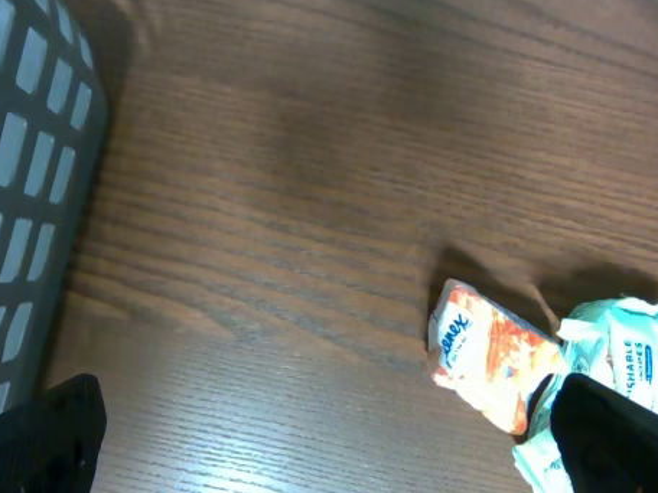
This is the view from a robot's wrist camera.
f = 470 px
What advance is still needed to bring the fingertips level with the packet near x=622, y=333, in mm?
~109 mm
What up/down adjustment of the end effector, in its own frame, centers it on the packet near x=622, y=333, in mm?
Down 68 mm
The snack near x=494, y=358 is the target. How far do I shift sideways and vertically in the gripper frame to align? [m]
Right 0.079 m and down 0.077 m
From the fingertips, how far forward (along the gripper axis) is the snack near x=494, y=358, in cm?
~10.1 cm
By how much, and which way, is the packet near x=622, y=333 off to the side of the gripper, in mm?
Right 142 mm
